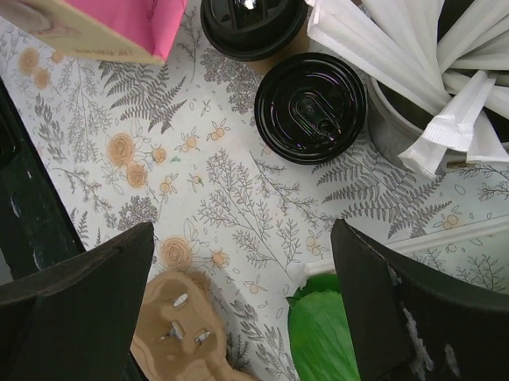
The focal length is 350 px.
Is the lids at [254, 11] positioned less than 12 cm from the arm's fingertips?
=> No
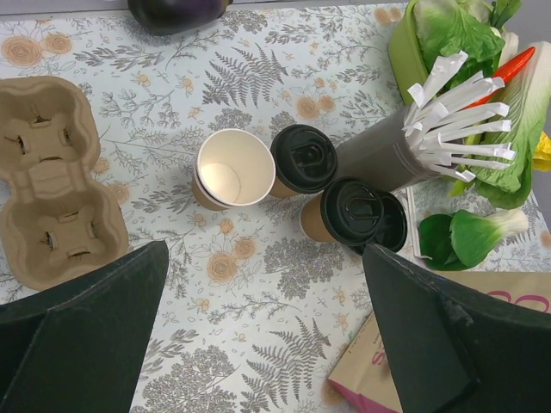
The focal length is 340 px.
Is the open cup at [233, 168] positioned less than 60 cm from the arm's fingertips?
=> Yes
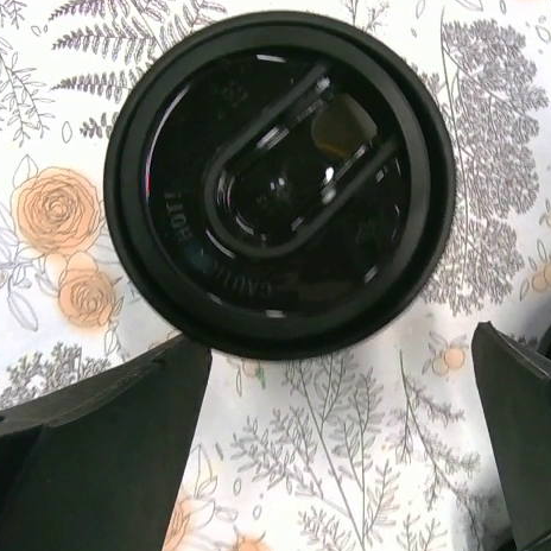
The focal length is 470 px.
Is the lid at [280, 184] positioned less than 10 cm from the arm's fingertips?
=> Yes
